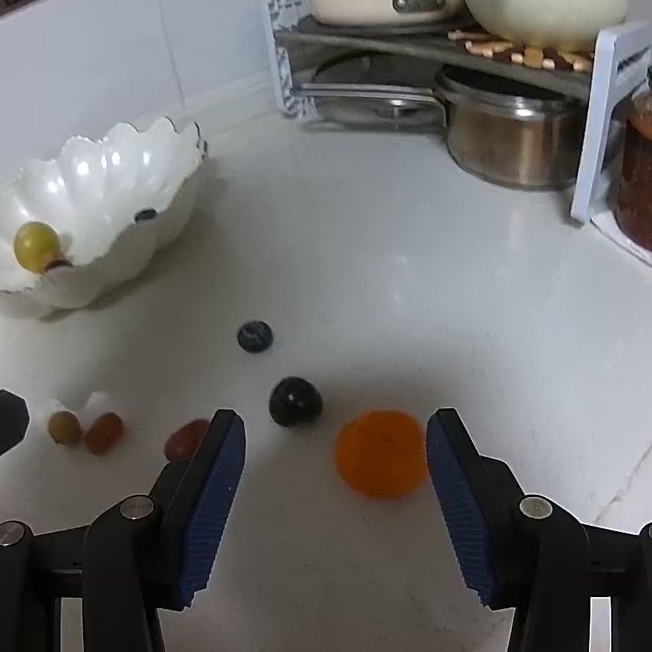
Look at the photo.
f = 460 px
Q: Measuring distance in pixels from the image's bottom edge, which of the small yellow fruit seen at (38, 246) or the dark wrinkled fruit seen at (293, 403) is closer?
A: the dark wrinkled fruit
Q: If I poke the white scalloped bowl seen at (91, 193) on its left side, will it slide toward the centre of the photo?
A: yes
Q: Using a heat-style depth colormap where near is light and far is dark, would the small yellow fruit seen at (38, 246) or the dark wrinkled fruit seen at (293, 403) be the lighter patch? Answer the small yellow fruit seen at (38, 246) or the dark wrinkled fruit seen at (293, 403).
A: the dark wrinkled fruit
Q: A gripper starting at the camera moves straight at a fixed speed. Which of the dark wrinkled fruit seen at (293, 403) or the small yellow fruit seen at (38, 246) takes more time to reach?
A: the small yellow fruit
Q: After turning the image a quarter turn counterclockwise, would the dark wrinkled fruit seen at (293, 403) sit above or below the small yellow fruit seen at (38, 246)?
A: above
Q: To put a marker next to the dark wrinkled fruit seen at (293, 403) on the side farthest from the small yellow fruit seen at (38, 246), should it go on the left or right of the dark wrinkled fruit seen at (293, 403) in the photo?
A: right
